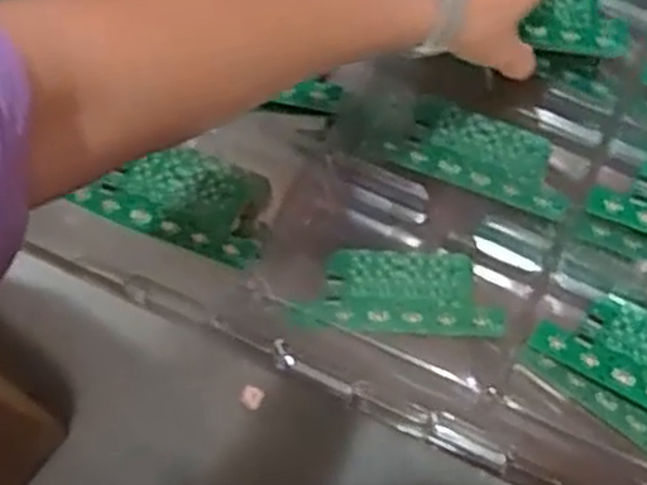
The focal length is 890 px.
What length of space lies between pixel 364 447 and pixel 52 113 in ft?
2.545

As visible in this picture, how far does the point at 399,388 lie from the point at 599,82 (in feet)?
0.825

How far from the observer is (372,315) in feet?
1.855

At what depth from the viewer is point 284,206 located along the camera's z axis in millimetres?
618

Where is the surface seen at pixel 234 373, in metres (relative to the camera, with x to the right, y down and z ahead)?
(-0.104, 0.158, 1.071)

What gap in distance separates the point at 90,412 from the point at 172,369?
10.5 cm

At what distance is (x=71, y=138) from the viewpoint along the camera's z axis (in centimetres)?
34.6

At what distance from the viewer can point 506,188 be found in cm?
58.7

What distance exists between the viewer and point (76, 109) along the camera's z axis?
33.8 cm

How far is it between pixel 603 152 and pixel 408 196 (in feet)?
0.423

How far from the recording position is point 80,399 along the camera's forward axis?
1.061 metres

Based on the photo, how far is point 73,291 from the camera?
1.081 m

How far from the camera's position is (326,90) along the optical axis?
596 millimetres

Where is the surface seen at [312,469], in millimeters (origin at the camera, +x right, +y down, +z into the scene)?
(-11, 269, 1044)

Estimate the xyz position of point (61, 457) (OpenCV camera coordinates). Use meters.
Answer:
(-0.300, 0.251, 1.048)

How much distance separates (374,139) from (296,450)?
1.791 feet

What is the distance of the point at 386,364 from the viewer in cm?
55.3

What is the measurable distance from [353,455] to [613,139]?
591 mm
